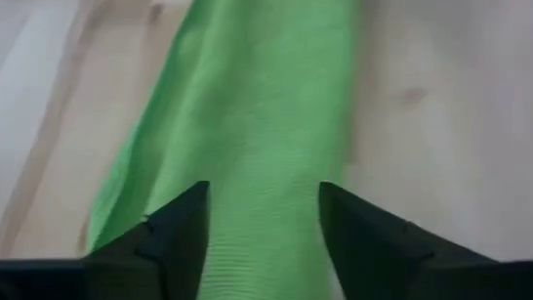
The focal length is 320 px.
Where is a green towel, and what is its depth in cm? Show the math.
Pixel: (243, 127)
Edges: (141, 120), (347, 144)
Span in the image = √((347 - 141)² + (144 - 120)²) = 207 px
Real span ≈ 10.9 cm
Distance from the camera = focal length · real span / span in the image = 320 · 10.9 / 207 = 16.9 cm
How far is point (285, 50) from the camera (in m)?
0.18
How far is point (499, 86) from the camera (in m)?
0.17
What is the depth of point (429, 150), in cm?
15.7
